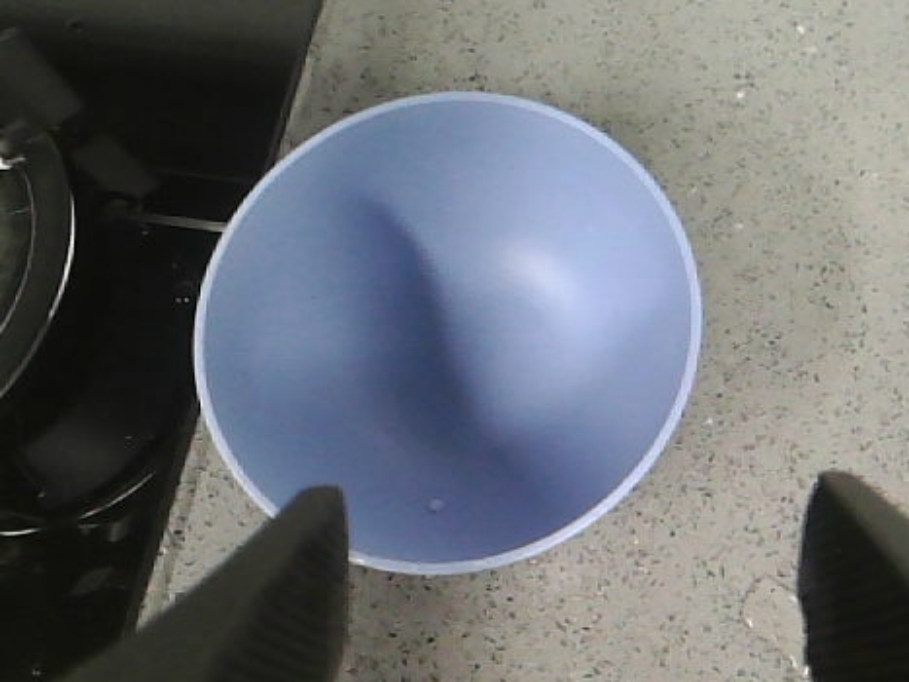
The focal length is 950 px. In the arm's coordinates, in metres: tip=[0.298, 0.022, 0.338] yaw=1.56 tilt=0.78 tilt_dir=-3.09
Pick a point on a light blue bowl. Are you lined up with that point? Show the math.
Light blue bowl: pixel (448, 324)
Spot straight below the gripper: (632, 653)
Gap right in the picture ~ -0.060 m
Gap up in the picture ~ 0.113 m
Picture right, in the arm's axes = (cos(yaw), sin(yaw)) = (cos(1.56), sin(1.56)) = (0.011, 1.000)
Picture up, in the arm's axes = (-sin(yaw), cos(yaw)) = (-1.000, 0.011)
Move = gap right * picture right + gap up * picture up = -0.060 * (0.011, 1.000) + 0.113 * (-1.000, 0.011) = (-0.114, -0.059) m
Target = tip + move = (0.298, 0.022) + (-0.114, -0.059) = (0.184, -0.037) m
Distance to move = sqrt((-0.114)**2 + (-0.059)**2) = 0.128 m
Lined up (within 0.02 m)? 0.128 >= 0.02, so no
